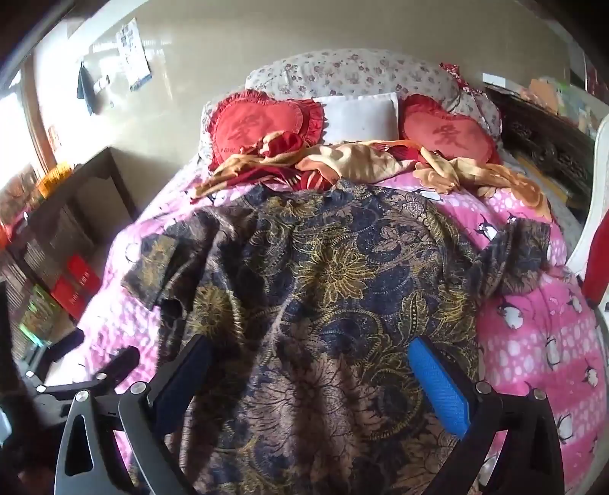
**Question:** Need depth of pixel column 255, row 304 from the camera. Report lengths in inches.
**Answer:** around 11 in

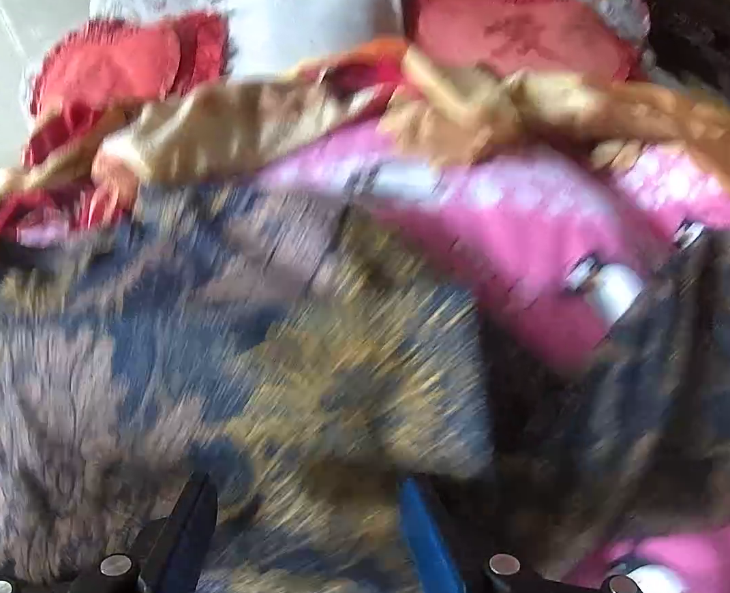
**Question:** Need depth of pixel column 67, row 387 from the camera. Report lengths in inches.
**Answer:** around 6 in

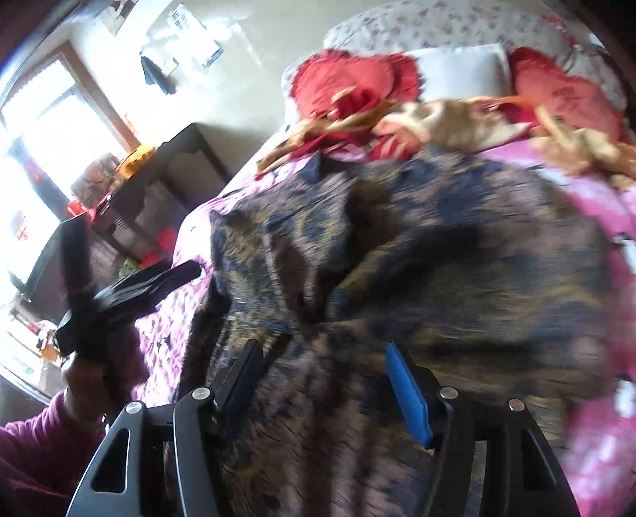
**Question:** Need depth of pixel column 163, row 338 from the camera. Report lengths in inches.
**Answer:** around 13 in

